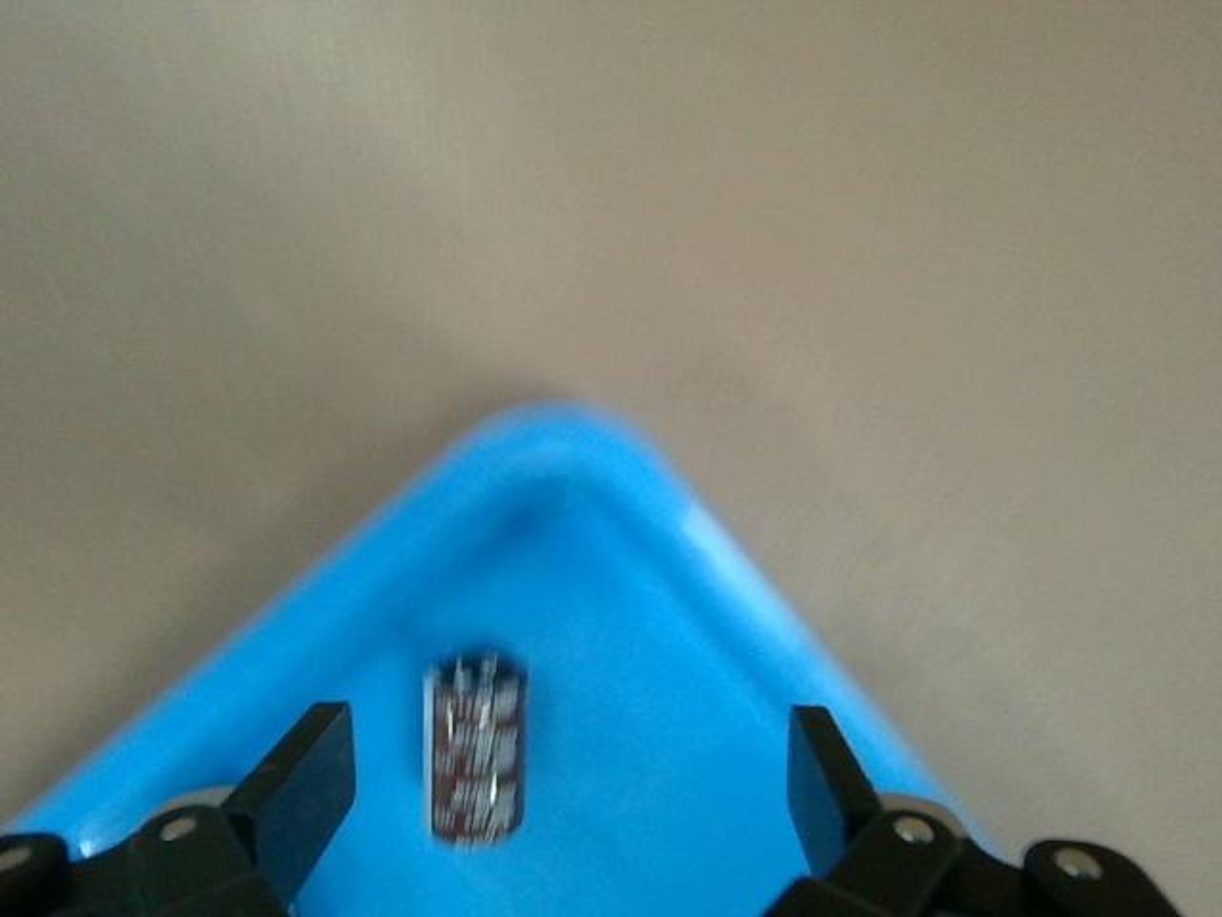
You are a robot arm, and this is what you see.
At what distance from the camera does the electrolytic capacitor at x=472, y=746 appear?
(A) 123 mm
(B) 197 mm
B
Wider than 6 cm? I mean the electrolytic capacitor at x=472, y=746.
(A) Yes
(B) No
B
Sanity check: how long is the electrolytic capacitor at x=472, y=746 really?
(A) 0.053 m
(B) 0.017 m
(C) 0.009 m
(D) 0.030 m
A
